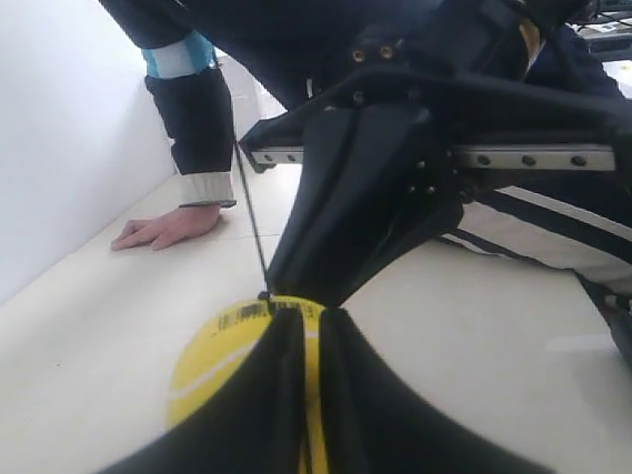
<question>Can you tell how far the point at (x=621, y=283) is from the camera (centimeters)? Digits only.</question>
<answer>54.4</answer>
<question>Can you tell how far the point at (x=560, y=199) is from the camera (centimeters)? Digits only.</question>
<answer>55.4</answer>
<question>Can you tell how far the point at (x=31, y=263) is from the camera (centimeters)? Digits only.</question>
<answer>75.4</answer>
<question>Can you tell how far the point at (x=137, y=230) is from the camera (centimeters)? Digits only.</question>
<answer>83.6</answer>
<question>Can you tell how far the point at (x=34, y=165) is from the camera (centimeters)? Digits only.</question>
<answer>75.5</answer>
<question>Can you tell how far the point at (x=615, y=381) is from the camera (centimeters)? Digits only.</question>
<answer>40.7</answer>
